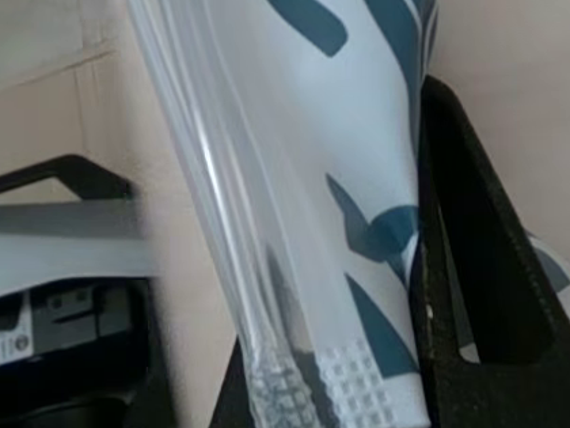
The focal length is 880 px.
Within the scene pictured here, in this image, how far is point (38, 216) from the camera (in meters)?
0.829

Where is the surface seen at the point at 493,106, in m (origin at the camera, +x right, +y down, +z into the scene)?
(0.045, -0.023, 0.184)

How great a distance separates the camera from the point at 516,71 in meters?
0.185

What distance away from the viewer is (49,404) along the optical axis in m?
0.835

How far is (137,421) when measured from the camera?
2.425 ft

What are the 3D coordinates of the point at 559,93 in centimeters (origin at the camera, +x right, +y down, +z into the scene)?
(5.8, -2.6, 18.1)

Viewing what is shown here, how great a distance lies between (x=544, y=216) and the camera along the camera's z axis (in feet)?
0.571

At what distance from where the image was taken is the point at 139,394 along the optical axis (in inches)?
29.50

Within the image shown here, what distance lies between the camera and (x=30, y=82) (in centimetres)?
121.7

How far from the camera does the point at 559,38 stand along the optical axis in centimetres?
18.5

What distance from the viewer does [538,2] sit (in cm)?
18.9
